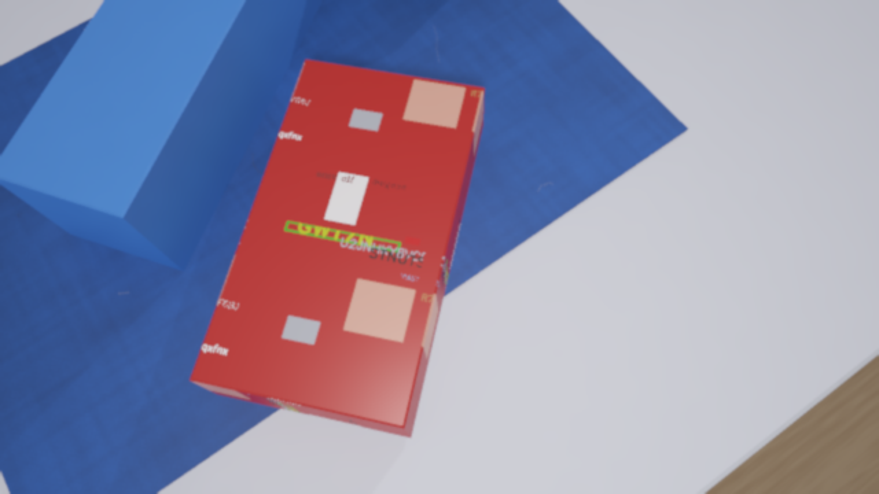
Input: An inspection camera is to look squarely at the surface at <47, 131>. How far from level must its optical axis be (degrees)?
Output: about 90°
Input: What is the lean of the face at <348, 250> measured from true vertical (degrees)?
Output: about 90°
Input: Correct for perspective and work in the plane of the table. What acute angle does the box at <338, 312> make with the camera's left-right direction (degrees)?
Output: about 77°
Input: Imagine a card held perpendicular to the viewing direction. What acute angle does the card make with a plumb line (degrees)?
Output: about 68°
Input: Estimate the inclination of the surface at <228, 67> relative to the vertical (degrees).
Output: about 0°
